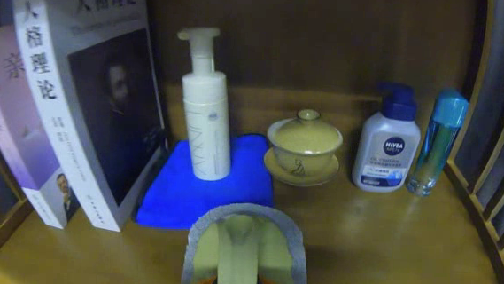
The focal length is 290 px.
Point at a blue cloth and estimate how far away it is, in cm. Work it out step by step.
Position in the image: (180, 198)
Opposite edges: (148, 189), (270, 176)
Size in the image = √((270 − 148)² + (189 − 176)²) = 123 px
True size ≈ 12.8 cm
Depth = focal length × true size / size in the image = 290 × 12.8 / 123 = 30.2 cm
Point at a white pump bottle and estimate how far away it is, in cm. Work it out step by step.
Position in the image: (204, 82)
Opposite edges: (184, 105), (227, 101)
Size in the image = √((227 − 184)² + (105 − 101)²) = 43 px
True size ≈ 4.0 cm
Depth = focal length × true size / size in the image = 290 × 4.0 / 43 = 27.0 cm
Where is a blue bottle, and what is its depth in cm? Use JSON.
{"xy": [452, 105], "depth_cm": 22.1}
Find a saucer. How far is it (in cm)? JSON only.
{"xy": [278, 171], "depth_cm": 32.1}
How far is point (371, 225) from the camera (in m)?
0.268
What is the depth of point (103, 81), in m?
0.220
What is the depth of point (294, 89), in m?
0.337
